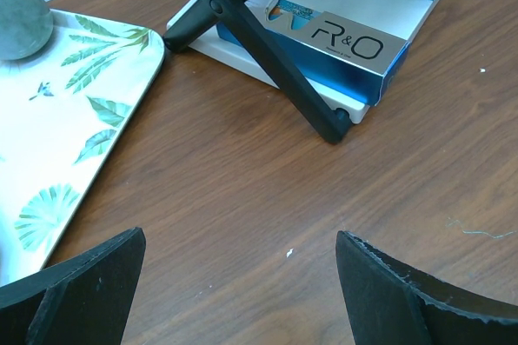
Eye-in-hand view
Measured sideways from the fingers, the position of the leaf-patterned tray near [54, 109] is 22.0 cm left.
Measured sideways from the fingers, the position of the grey cup is 25.7 cm left.
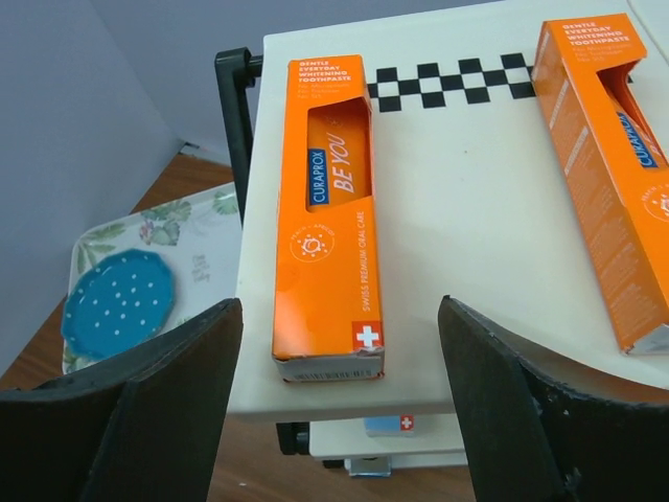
Measured sideways from the fingers, the position of the orange toothpaste carton near [328, 323] is 0.3 cm left.
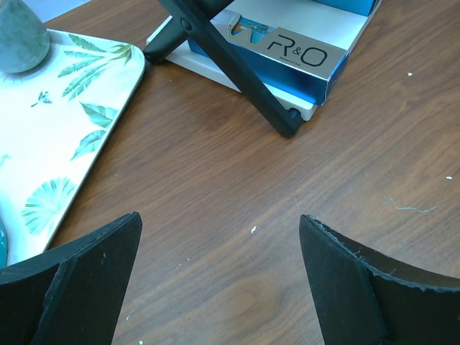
Measured sideways from the fingers, the position of the grey cup is 26.7 cm left.
